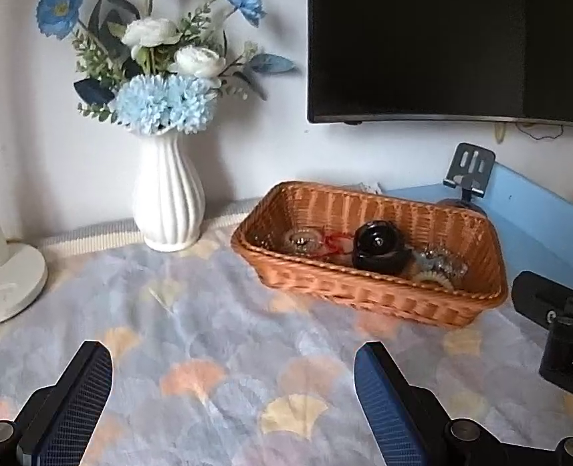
Of the patterned cloth at x=205, y=315 and the spot at pixel x=242, y=465, the shallower in depth is the spot at pixel x=242, y=465.
In this image, the depth of the spot at pixel x=81, y=390 is roughly 86 mm.
Relative to the camera, the spot at pixel x=400, y=44 sits at a depth of 483 mm.
The estimated depth of the spot at pixel x=461, y=337 from the camera is 399 mm.
The estimated depth of the spot at pixel x=358, y=255 from the camera is 440 mm.
From where the picture was taken, the spot at pixel x=273, y=282 is about 448 mm away.
Seen from the camera, the spot at pixel x=428, y=249 lies at a depth of 515 mm.
